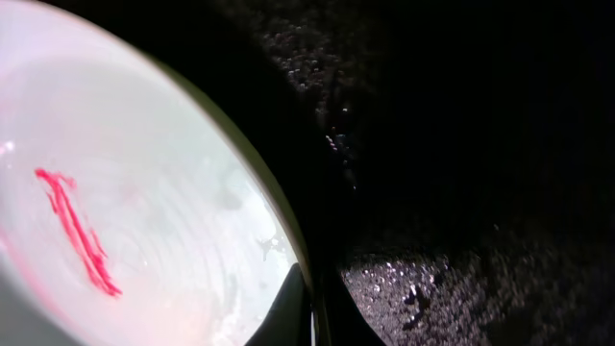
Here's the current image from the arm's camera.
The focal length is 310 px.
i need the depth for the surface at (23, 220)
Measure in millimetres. The depth is 142 millimetres.
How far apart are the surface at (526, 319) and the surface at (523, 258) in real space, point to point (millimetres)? 20 millimetres
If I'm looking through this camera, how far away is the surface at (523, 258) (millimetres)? 82 millimetres or so.
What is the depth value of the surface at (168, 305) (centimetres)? 12.9 centimetres.
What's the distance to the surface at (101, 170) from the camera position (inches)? Close to 4.6 inches.
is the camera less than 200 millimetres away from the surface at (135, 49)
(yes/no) yes
